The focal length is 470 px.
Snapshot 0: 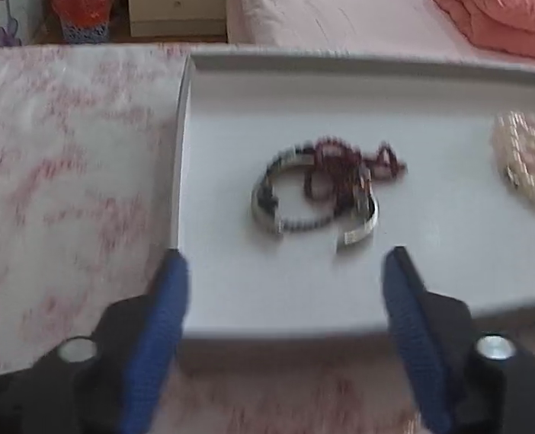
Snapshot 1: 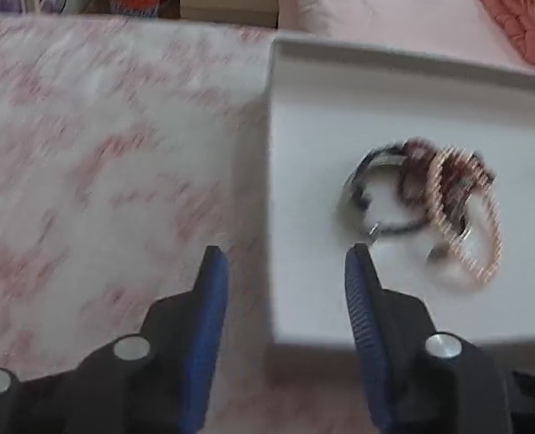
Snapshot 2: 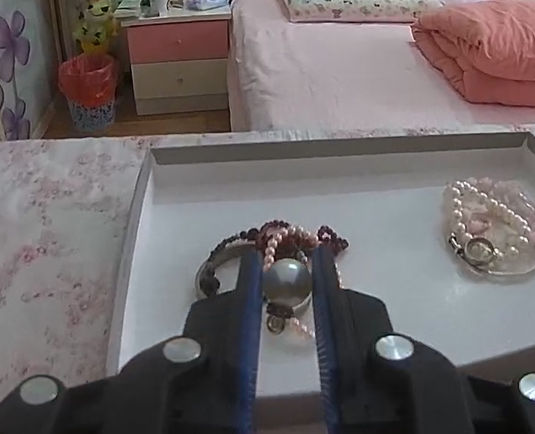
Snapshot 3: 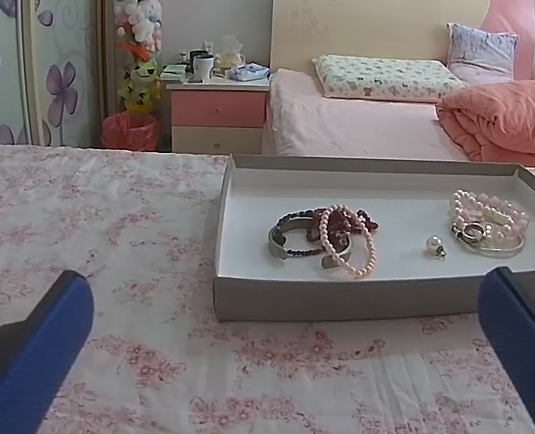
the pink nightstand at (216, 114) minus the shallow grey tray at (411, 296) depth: 1.781 m.
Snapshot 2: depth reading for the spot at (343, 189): 0.352 m.
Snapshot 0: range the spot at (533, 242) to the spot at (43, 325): 0.262 m.
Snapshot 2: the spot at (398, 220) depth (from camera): 0.324 m.
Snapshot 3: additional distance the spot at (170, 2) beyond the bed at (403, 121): 0.476 m.
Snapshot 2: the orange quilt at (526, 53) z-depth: 1.053 m.
